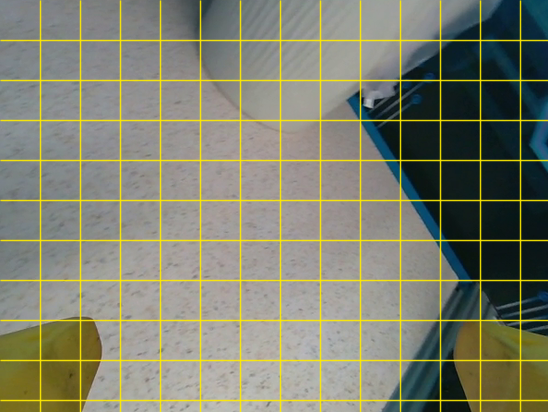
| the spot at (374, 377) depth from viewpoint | 16 in |
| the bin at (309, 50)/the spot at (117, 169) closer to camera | The spot at (117, 169) |
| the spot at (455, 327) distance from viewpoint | 23 in |
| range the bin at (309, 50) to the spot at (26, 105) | 11 in |
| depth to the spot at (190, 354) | 12 in |
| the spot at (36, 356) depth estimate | 3 in |
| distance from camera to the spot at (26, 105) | 12 in |
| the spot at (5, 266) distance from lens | 10 in |
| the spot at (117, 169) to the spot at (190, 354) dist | 7 in |
